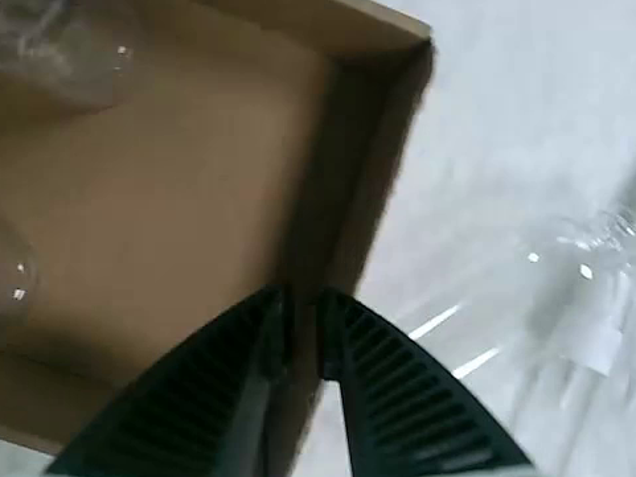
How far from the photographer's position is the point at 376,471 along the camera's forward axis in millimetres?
84

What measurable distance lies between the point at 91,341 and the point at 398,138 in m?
0.141

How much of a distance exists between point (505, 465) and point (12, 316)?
20.4 cm

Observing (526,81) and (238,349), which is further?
(526,81)

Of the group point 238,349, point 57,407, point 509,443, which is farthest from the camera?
point 57,407

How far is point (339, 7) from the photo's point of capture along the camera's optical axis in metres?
0.186

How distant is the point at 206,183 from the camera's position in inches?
9.39

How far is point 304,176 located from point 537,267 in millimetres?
105

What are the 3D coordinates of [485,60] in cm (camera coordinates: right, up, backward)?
(7.0, 7.4, -24.6)

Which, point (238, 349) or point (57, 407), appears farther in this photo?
point (57, 407)

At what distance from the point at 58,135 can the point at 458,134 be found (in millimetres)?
158

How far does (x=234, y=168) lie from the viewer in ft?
0.786

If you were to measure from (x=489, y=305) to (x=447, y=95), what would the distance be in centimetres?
8.9

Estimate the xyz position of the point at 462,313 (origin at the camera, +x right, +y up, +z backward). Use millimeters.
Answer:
(59, -31, -243)

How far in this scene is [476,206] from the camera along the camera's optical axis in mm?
245

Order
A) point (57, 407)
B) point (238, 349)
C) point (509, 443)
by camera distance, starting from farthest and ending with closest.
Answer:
point (57, 407)
point (238, 349)
point (509, 443)

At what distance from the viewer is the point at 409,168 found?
0.798ft

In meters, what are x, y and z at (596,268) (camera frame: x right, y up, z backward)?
(0.118, -0.013, -0.250)

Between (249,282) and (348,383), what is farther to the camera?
(249,282)

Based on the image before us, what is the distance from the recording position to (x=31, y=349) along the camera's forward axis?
0.232 meters

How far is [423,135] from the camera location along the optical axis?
0.244 meters

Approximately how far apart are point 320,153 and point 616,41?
136 mm

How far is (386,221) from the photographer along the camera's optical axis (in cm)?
24.1
